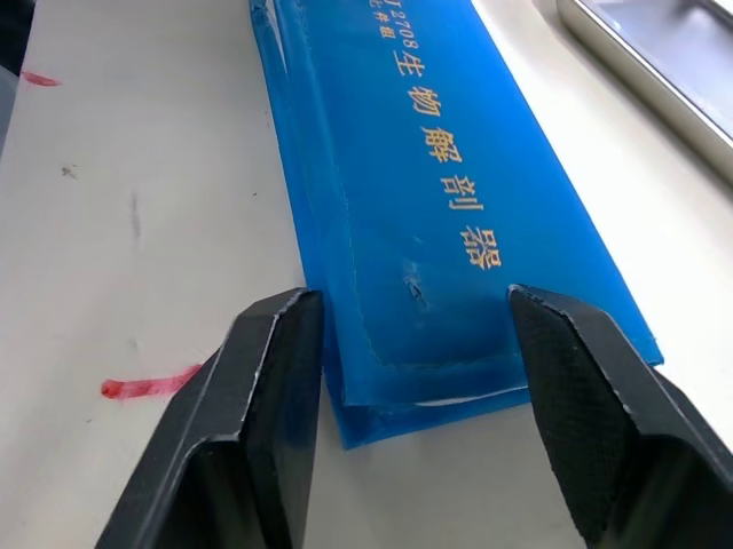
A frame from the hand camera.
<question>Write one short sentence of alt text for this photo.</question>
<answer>A blue pouch with gold Chinese lettering lies on a pale surface in front of two black gripper fingers.</answer>
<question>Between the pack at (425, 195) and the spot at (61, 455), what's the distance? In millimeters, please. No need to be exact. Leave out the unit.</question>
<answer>93</answer>
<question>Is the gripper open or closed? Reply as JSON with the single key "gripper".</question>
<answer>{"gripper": "open"}</answer>
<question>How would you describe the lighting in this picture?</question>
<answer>Bright, with soft shadows</answer>
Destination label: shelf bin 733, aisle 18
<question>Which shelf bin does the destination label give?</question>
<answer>Bin 733</answer>
